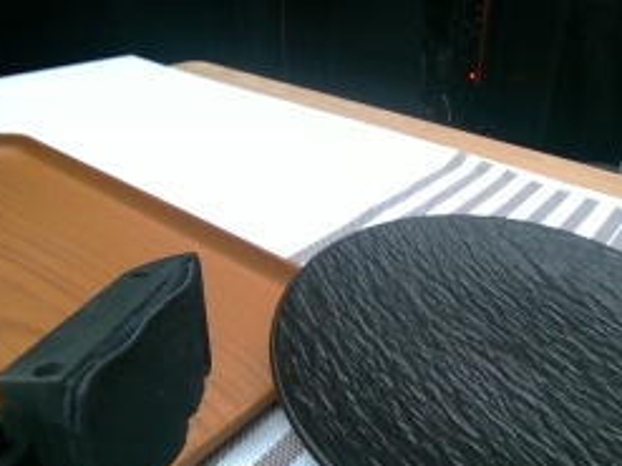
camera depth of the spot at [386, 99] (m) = 1.756
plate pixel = [514, 356]
